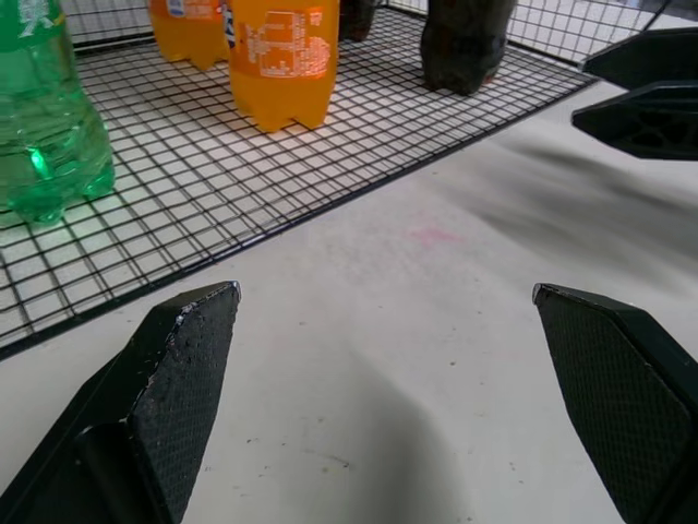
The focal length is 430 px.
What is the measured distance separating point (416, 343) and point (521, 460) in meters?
0.047

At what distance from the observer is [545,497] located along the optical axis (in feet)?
0.366

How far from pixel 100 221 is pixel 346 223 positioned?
0.107 meters

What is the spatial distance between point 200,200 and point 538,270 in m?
0.155

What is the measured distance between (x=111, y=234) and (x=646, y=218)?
250mm

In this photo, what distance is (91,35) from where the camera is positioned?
0.334 m

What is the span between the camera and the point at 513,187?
22.7cm

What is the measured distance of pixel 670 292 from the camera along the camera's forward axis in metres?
0.174

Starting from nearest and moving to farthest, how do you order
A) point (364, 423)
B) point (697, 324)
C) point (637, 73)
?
point (364, 423) < point (697, 324) < point (637, 73)

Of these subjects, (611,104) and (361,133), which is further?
(361,133)

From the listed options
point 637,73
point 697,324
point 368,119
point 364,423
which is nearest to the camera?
point 364,423

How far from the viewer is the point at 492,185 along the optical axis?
8.96 inches

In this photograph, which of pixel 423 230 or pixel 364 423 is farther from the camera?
pixel 423 230

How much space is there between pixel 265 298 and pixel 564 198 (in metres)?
0.164

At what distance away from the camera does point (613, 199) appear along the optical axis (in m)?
0.224

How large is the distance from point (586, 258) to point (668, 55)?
0.374ft

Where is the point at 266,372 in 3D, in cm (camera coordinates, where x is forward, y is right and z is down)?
(13.5, -2.6, 3.4)

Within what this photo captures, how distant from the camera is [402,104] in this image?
29.7 centimetres

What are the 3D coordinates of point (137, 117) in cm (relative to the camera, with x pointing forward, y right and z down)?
(25.8, -12.7, -8.8)

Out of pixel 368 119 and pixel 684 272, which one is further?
pixel 368 119

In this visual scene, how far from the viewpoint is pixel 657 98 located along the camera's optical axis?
0.157m

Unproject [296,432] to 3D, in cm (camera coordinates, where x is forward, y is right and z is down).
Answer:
(12.1, -1.5, 4.8)

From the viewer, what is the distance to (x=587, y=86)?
338 millimetres
